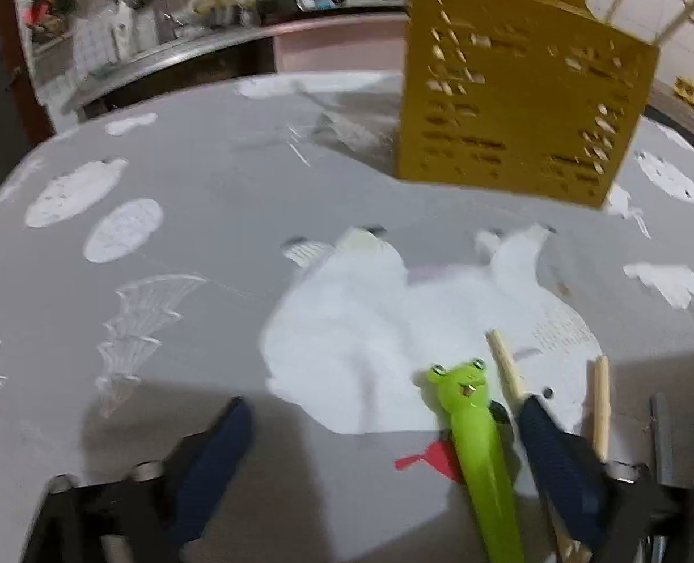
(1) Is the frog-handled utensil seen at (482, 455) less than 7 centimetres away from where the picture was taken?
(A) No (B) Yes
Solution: (A) No
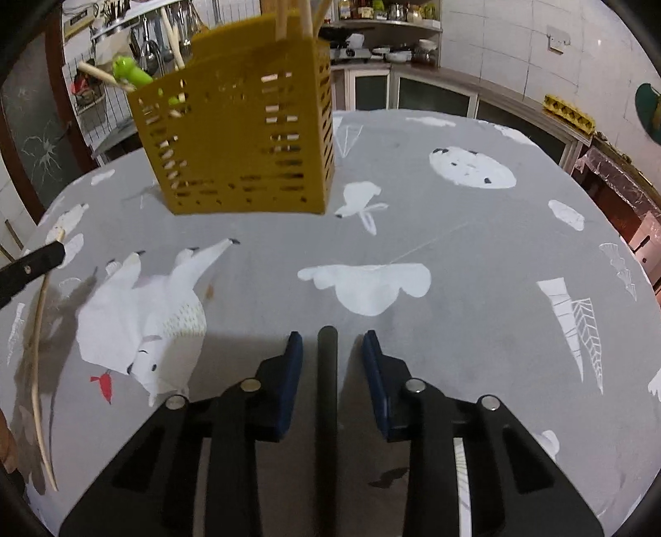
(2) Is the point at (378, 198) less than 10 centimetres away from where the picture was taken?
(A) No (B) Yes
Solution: (A) No
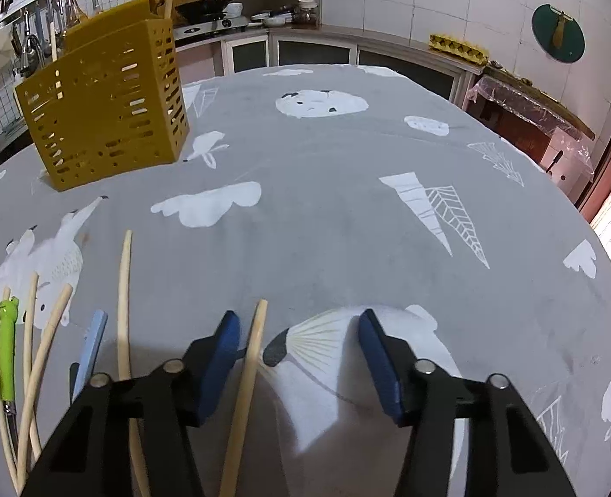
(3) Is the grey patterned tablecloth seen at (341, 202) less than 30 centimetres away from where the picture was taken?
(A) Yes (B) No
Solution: (A) Yes
